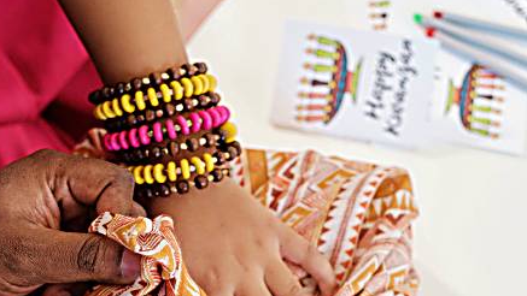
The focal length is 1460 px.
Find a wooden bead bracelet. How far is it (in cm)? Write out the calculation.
Position in the image: (146, 82)
Edges: (87, 99), (206, 64)
Size in the image = √((206 − 87)² + (99 − 64)²) = 124 px
True size ≈ 6.9 cm
Depth = focal length × true size / size in the image = 1460 × 6.9 / 124 = 81.2 cm
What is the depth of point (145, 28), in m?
0.815
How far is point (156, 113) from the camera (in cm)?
80.6
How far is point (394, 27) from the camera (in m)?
0.980
